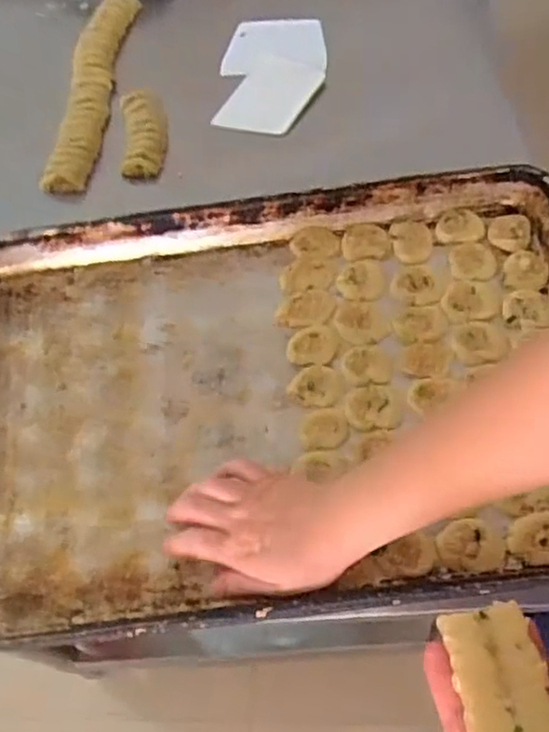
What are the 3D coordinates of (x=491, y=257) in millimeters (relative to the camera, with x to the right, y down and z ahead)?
(208, -102, 655)

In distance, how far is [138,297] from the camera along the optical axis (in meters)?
0.667

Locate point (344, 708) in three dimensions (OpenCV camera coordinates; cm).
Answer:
(12.4, 60.4, 112.1)

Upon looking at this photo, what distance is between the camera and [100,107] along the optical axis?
0.812m

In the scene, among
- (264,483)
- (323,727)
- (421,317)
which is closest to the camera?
(264,483)

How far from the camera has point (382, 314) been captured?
25.08 inches

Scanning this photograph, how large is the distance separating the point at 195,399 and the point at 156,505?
0.342 feet

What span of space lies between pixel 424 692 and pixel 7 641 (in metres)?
0.871

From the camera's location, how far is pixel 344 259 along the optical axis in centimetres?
67.3

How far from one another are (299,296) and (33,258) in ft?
0.862

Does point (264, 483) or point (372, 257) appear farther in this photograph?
point (372, 257)

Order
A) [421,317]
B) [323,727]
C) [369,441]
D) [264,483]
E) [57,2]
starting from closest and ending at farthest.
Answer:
[264,483] < [369,441] < [421,317] < [57,2] < [323,727]

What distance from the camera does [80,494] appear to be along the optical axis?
1.854 ft

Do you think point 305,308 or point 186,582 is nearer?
point 186,582

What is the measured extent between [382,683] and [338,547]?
0.820m

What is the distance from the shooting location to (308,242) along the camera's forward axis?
677mm

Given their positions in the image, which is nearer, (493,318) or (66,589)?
(66,589)

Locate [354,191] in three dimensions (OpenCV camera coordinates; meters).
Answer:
(0.078, -0.164, 0.666)

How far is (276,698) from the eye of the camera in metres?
1.143

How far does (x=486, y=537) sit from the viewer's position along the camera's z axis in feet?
1.698

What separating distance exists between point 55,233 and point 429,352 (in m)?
0.370

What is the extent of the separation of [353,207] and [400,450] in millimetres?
330

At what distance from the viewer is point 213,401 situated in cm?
60.7
